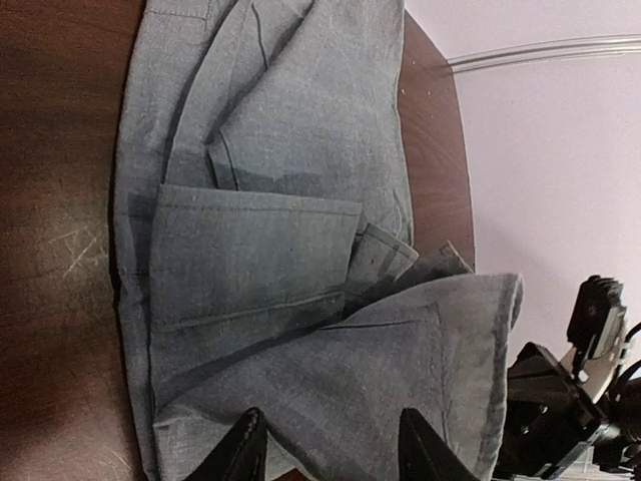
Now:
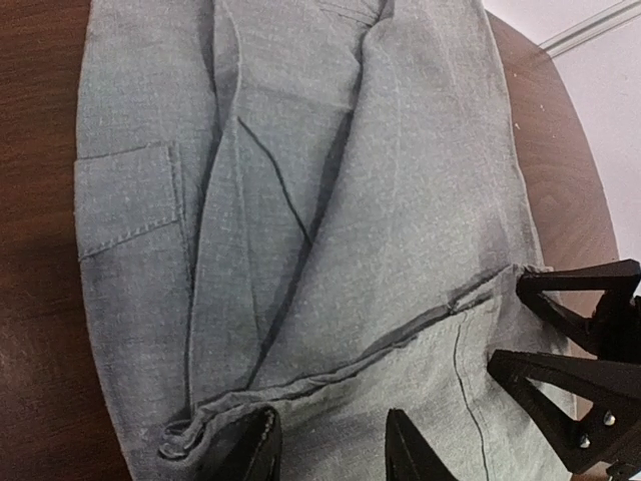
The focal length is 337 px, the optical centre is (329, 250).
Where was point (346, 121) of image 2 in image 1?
[297, 21]
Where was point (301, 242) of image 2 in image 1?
[262, 62]
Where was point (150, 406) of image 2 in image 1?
[156, 100]
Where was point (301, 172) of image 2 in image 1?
[269, 32]
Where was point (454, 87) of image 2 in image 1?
[364, 39]
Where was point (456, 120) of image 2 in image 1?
[359, 56]
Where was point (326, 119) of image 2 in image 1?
[287, 16]
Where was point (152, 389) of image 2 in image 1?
[161, 91]
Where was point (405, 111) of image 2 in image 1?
[330, 32]
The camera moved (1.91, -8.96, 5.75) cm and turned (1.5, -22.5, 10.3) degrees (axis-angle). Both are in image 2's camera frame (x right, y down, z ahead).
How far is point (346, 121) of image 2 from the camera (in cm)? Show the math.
In image 1: (297, 21)
Lens distortion: too large to triangulate
Estimated depth ~ 12.1 cm
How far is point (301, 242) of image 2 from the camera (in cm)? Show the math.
In image 1: (262, 62)
Lens distortion: too large to triangulate
Estimated depth ~ 10.5 cm
